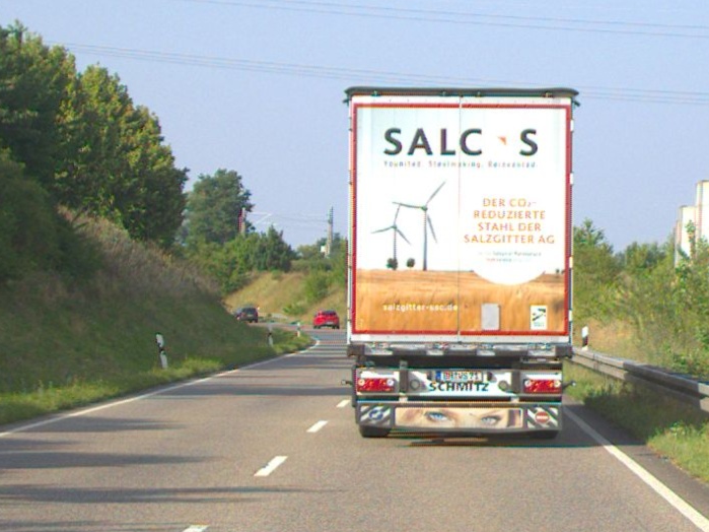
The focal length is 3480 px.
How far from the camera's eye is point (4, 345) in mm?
71925

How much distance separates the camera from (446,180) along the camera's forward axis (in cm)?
3840

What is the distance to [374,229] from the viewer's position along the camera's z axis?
38034 mm

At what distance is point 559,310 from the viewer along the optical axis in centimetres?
3834

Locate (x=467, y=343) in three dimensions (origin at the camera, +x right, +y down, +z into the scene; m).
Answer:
(1.25, 0.85, 38.35)

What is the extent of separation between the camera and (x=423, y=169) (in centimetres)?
3840

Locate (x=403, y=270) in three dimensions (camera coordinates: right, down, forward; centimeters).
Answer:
(54, 5, 3840)

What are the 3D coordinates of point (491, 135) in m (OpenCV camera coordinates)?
(1.51, -1.43, 38.39)

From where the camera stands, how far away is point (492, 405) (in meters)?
38.5

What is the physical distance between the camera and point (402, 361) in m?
38.4

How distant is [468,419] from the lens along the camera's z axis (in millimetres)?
44794

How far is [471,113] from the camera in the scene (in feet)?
126
